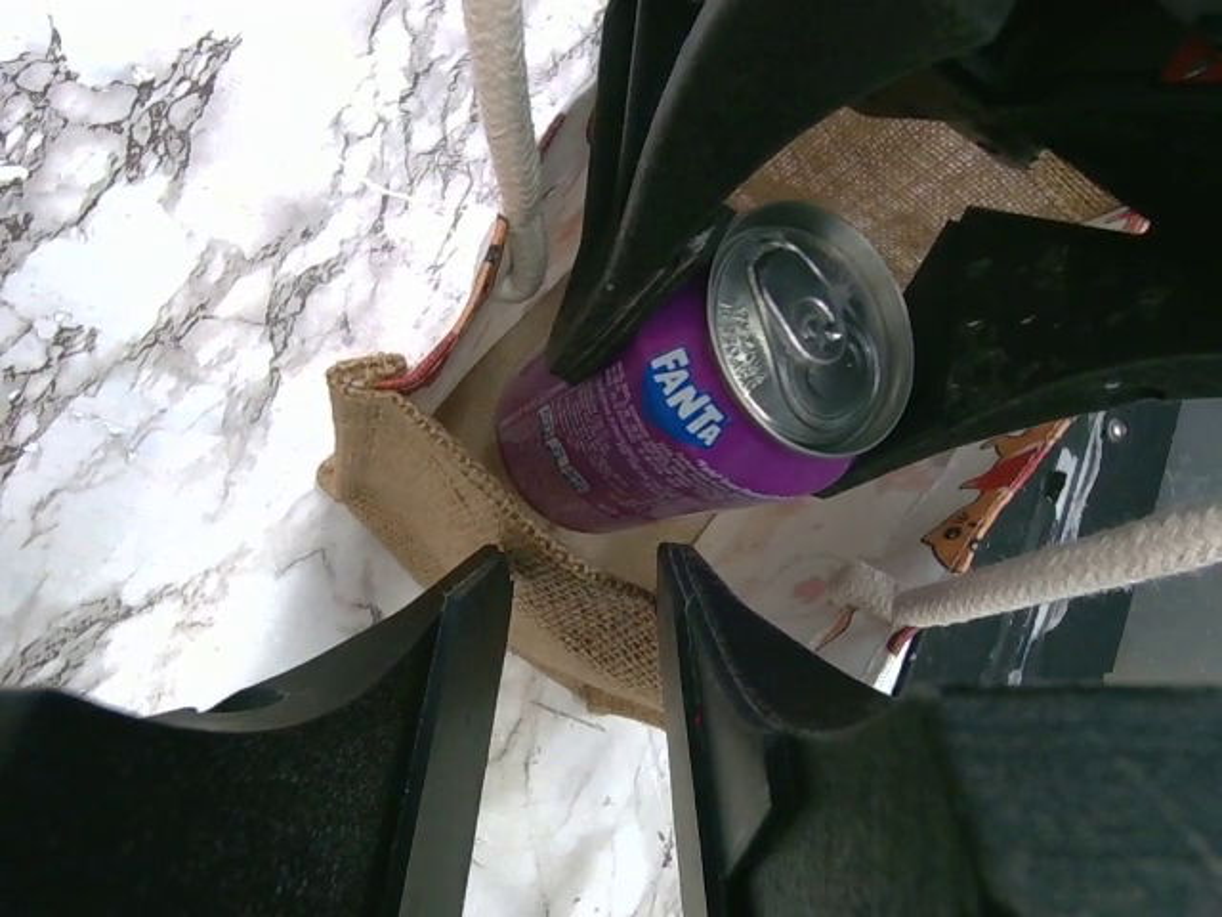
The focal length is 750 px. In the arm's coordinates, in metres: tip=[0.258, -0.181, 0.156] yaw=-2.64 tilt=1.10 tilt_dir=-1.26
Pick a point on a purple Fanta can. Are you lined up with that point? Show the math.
Purple Fanta can: at (770, 373)
Where the gripper would land if lowered straight down: (581, 561)
Offset right in the image ≈ 0.030 m
Offset up in the image ≈ 0.035 m
Image right, in the arm's axes = (cos(yaw), sin(yaw)) = (cos(-2.64), sin(-2.64)) = (-0.877, -0.481)
Image up, in the arm's axes = (-sin(yaw), cos(yaw)) = (0.481, -0.877)
Move = offset right × image right + offset up × image up = 0.030 × (-0.877, -0.481) + 0.035 × (0.481, -0.877) = (-0.009, -0.045) m
Target = tip + move = (0.258, -0.181) + (-0.009, -0.045) = (0.249, -0.226) m
Distance to move = √((-0.009)² + (-0.045)²) = 0.046 m
Lined up (within 0.02 m)? 0.046 ≥ 0.02, so no
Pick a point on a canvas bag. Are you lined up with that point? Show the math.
Canvas bag: at (413, 467)
Where the gripper would land if lowered straight down: (581, 561)
Offset right in the image ≈ -0.031 m
Offset up in the image ≈ 0.020 m
Image right, in the arm's axes = (cos(yaw), sin(yaw)) = (cos(-2.64), sin(-2.64)) = (-0.877, -0.481)
Image up, in the arm's axes = (-sin(yaw), cos(yaw)) = (0.481, -0.877)
Move = offset right × image right + offset up × image up = -0.031 × (-0.877, -0.481) + 0.020 × (0.481, -0.877) = (0.037, -0.003) m
Target = tip + move = (0.258, -0.181) + (0.037, -0.003) = (0.295, -0.184) m
Distance to move = √(0.037² + (-0.003)²) = 0.037 m
Lined up (within 0.02 m)? 0.037 ≥ 0.02, so no
